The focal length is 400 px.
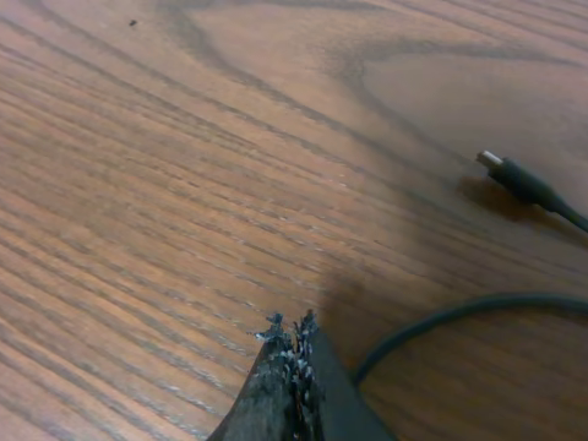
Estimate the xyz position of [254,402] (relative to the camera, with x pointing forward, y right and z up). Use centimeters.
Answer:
(6.3, -0.6, -2.9)

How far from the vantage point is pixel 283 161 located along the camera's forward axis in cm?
15.8

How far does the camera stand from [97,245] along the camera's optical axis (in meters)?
0.14

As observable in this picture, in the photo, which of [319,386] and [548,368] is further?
[548,368]

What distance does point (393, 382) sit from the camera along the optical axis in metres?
0.12

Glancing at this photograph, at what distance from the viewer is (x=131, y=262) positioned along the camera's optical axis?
13.8cm

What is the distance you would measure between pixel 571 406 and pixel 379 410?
6.0 centimetres

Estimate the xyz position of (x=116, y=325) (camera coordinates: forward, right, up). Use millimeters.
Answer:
(129, -58, -34)

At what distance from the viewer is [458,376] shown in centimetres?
12.6

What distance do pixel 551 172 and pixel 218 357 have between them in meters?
0.14

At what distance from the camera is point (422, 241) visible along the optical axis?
0.476 feet

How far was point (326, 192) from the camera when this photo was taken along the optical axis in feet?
0.50

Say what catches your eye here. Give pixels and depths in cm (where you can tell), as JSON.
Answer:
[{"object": "cable", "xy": [510, 301]}, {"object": "plug", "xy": [515, 180], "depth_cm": 14.8}]

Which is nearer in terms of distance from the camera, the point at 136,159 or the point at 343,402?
the point at 343,402

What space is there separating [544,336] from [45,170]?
19.0cm

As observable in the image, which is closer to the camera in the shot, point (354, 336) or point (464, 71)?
point (354, 336)

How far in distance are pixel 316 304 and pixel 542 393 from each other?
75 millimetres

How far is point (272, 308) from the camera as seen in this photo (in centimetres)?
13.4
